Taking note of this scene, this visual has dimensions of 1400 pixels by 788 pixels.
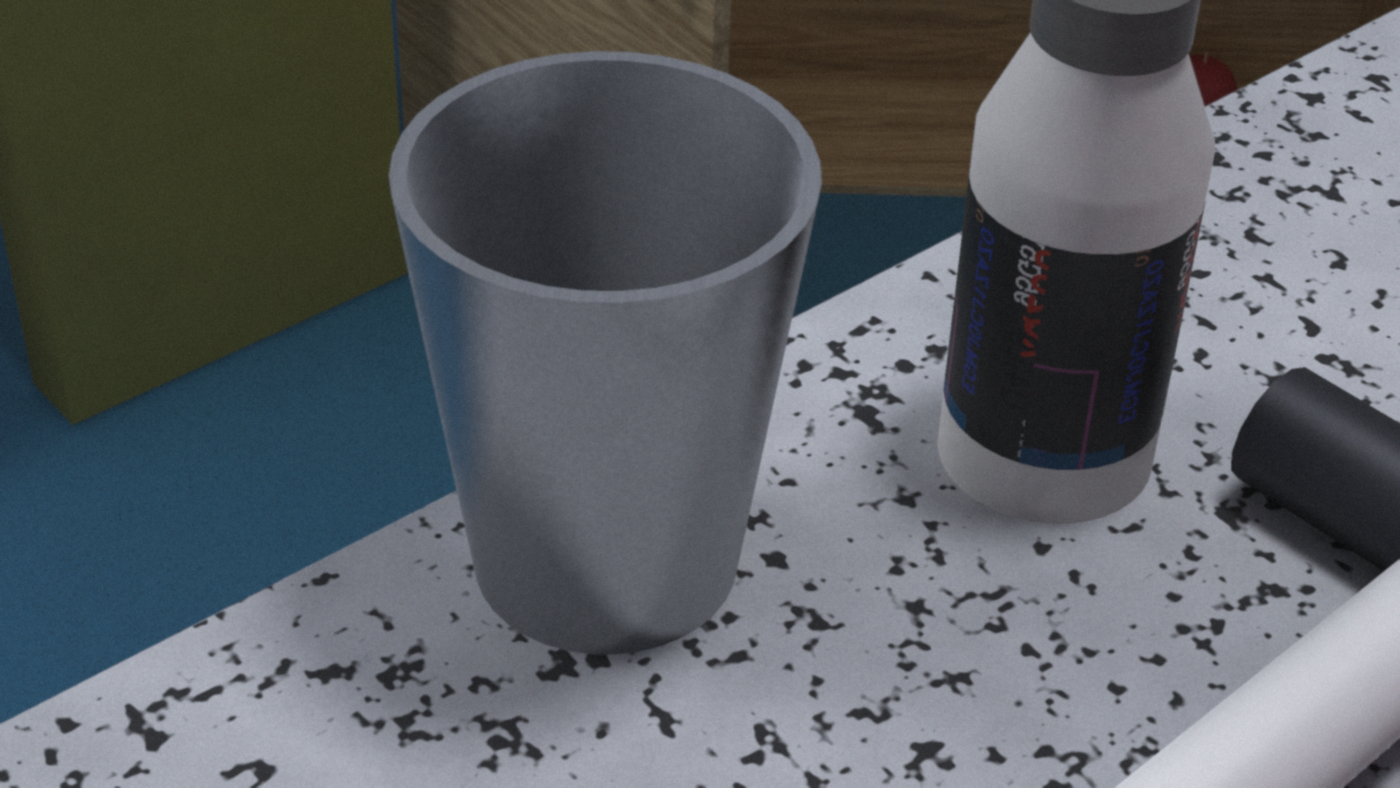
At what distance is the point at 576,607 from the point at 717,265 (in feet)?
0.232

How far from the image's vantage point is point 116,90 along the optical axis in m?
1.703

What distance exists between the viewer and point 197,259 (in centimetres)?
183.5

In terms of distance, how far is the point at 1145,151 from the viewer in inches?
17.39

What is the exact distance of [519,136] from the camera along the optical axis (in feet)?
1.487

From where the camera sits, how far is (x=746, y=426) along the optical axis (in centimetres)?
43.6

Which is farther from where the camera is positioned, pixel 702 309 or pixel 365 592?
pixel 365 592

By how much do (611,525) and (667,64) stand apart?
0.283ft

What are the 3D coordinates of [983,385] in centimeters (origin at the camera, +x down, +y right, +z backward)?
(-0.2, 5.7, -48.3)

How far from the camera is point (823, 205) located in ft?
6.846

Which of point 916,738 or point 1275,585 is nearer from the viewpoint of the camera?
point 916,738

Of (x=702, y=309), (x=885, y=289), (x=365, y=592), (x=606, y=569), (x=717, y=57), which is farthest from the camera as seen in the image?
(x=717, y=57)

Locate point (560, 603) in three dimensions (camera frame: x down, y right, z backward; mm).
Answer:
(39, -26, -455)

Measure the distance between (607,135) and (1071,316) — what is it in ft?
0.311

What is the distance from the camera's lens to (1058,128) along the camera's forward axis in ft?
1.451

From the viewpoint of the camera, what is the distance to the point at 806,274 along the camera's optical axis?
201.2cm

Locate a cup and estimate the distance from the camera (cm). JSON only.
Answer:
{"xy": [605, 386], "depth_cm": 41.0}

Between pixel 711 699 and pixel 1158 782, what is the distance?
8.9cm
